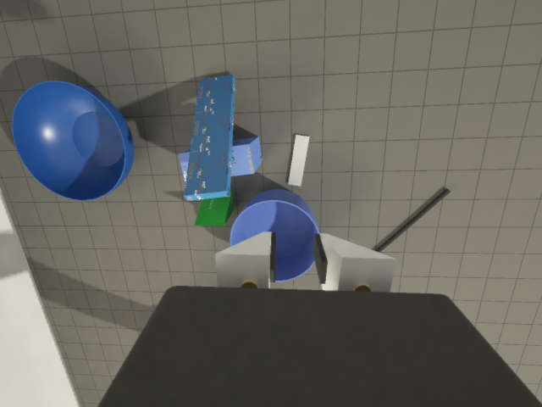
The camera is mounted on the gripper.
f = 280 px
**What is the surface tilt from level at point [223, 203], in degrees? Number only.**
61

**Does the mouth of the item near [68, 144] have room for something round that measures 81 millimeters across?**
yes

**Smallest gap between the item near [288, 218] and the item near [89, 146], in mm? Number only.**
154

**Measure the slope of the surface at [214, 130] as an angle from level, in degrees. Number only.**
47

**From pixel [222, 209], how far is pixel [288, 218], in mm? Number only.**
97

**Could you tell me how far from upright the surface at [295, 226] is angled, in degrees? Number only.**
90

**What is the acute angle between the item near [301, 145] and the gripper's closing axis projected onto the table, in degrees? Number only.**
84

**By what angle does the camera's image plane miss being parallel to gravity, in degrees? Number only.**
70

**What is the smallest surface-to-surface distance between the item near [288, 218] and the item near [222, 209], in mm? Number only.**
11

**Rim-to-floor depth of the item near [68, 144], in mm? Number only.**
55

